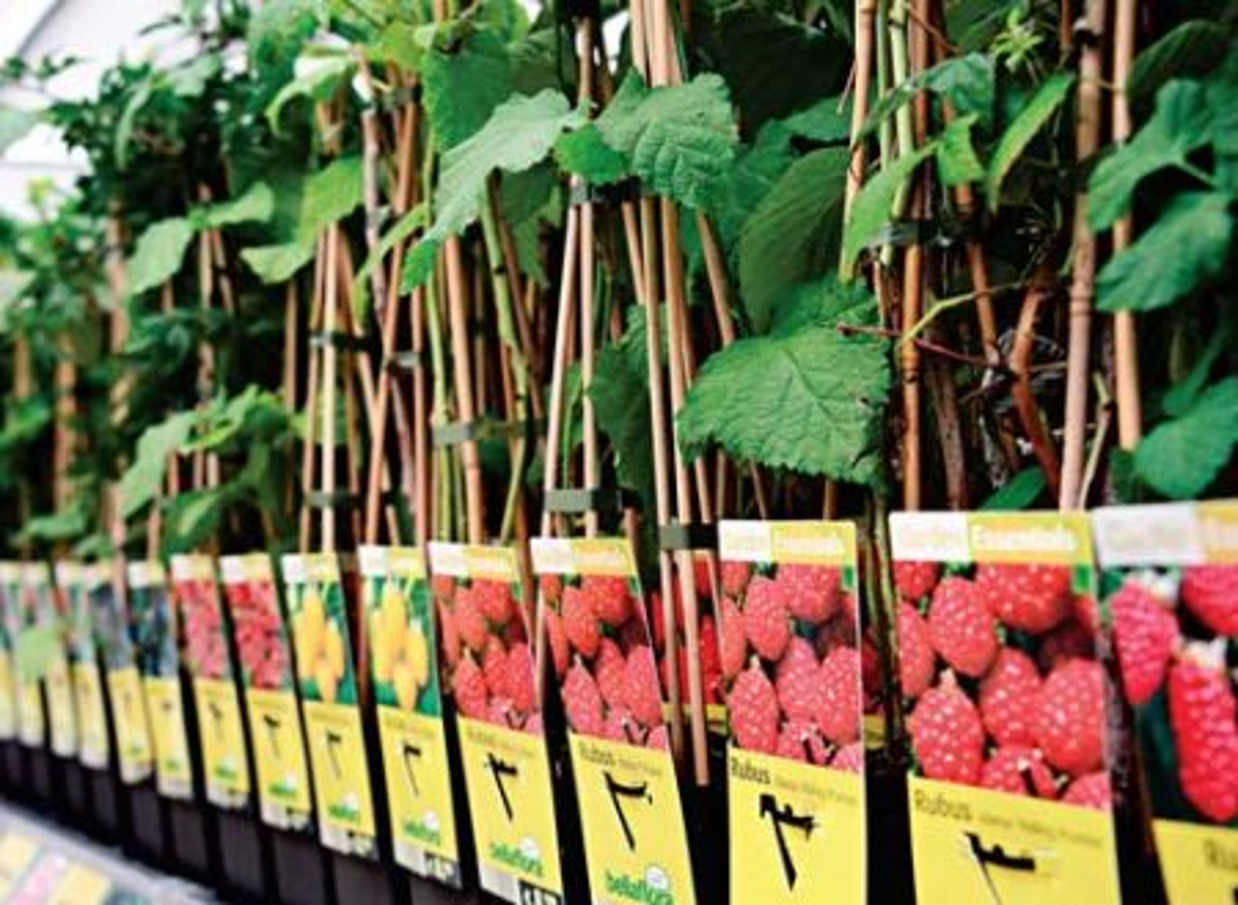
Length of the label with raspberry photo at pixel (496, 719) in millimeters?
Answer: approx. 151 mm
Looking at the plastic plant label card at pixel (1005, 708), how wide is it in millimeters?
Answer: approx. 61 mm
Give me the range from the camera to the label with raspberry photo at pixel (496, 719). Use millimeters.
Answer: approx. 997 mm
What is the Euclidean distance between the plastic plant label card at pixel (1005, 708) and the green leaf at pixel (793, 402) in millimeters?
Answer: approx. 138 mm
